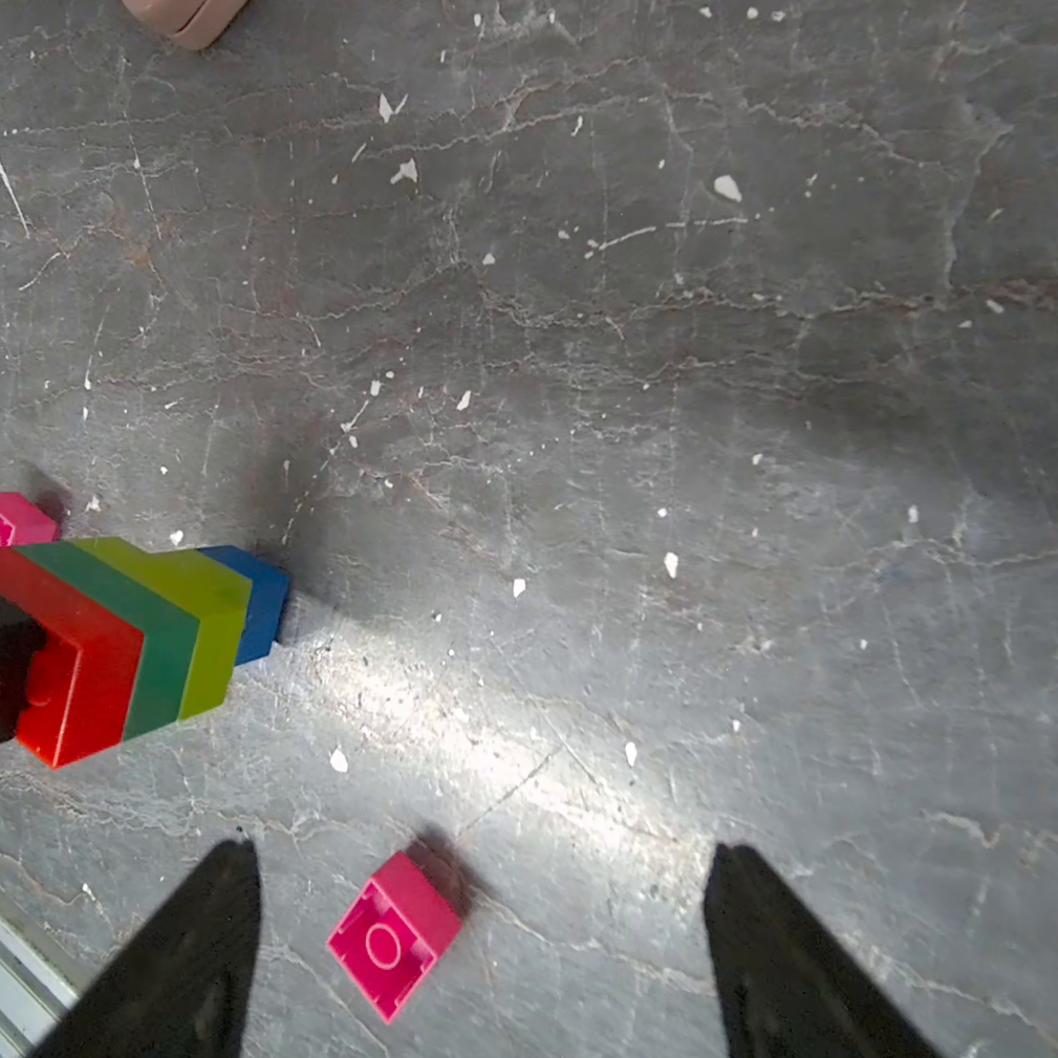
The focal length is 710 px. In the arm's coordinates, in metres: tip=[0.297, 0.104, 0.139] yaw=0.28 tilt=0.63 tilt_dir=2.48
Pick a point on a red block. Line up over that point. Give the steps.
Red block: at (85, 665)
Where the gripper would land: (665, 671)
Offset right in the image ≈ -0.129 m
Offset up in the image ≈ 0.008 m
Image right, in the arm's axes = (cos(yaw), sin(yaw)) = (cos(0.28), sin(0.28)) = (0.961, 0.276)
Image up, in the arm's axes = (-sin(yaw), cos(yaw)) = (-0.276, 0.961)
Move = offset right × image right + offset up × image up = -0.129 × (0.961, 0.276) + 0.008 × (-0.276, 0.961) = (-0.126, -0.028) m
Goal = tip + move = (0.297, 0.104) + (-0.126, -0.028) = (0.171, 0.076) m
Distance to move = √((-0.126)² + (-0.028)²) = 0.129 m
Lined up already (within 0.02 m)? 0.129 ≥ 0.02, so no
